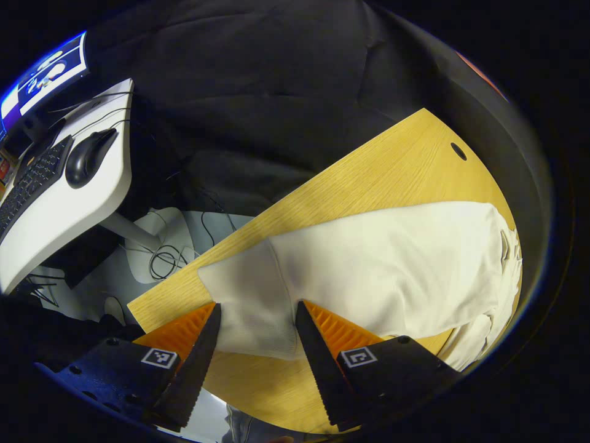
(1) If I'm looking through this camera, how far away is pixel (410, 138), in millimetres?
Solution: 262
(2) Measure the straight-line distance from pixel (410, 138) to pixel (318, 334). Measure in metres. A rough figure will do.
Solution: 0.34
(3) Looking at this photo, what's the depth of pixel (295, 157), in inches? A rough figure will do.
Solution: 31
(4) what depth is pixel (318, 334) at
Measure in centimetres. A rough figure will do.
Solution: 10
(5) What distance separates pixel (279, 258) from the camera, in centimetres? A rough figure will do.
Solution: 15
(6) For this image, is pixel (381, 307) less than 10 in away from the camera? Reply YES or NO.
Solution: YES
